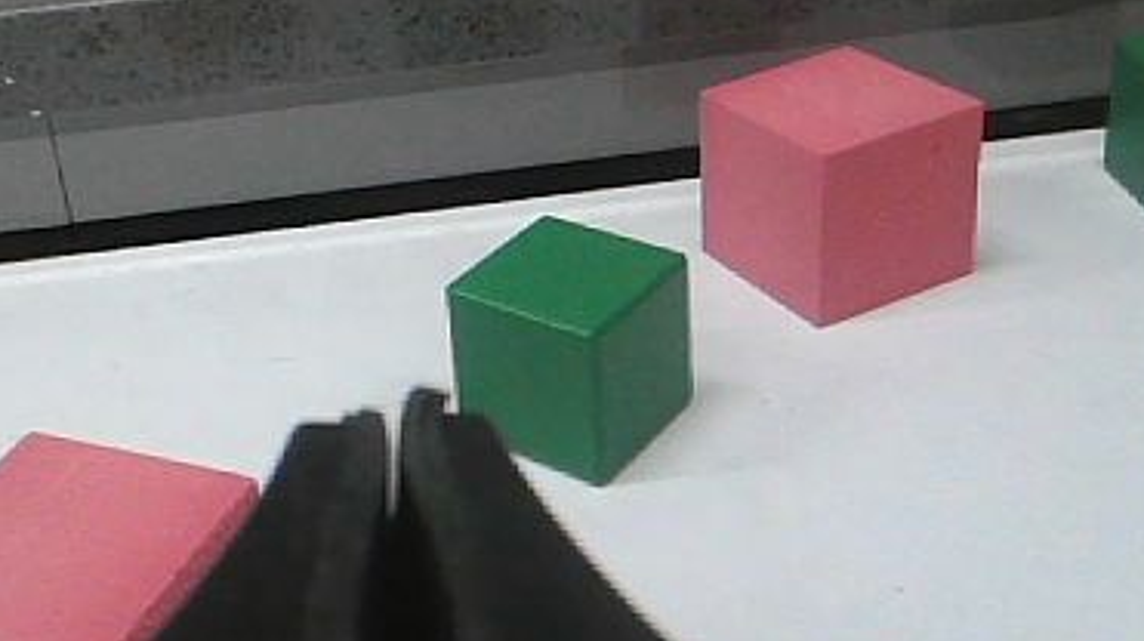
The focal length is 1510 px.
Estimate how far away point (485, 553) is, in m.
0.096
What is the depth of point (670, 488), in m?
0.403
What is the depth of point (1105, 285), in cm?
46.7
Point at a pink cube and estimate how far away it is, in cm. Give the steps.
Location: (840, 158)
Endpoints: (704, 184), (975, 184)
Span in pixels = 975 − 704 = 271 px
Physical span ≈ 8.2 cm
Depth = focal length × physical span ÷ span in pixels = 1510 × 8.2 ÷ 271 = 45.7 cm
